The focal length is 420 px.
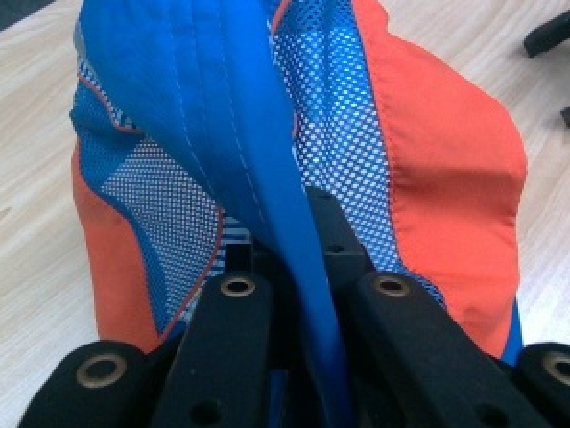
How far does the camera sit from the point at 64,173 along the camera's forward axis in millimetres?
305

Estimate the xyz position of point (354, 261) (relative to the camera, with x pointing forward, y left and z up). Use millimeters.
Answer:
(86, -14, -10)

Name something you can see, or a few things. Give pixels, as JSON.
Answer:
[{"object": "cap", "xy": [296, 141]}]

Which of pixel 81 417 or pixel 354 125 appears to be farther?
pixel 354 125

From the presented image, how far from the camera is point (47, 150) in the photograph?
316mm

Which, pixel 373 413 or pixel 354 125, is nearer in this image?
pixel 373 413

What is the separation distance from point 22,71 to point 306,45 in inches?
13.10

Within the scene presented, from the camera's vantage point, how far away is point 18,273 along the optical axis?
0.264 m

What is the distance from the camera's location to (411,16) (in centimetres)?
41.0

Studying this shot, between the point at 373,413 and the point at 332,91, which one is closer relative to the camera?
the point at 373,413

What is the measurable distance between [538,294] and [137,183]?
0.833 ft

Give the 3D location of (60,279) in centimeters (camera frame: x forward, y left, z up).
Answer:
(26.4, 14.8, -4.3)

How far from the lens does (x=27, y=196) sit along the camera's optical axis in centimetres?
29.4

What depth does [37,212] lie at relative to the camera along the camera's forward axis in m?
0.288

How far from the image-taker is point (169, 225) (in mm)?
130

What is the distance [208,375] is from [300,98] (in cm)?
11.1

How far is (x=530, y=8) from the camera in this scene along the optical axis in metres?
0.420

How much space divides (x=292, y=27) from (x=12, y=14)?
162.7 cm
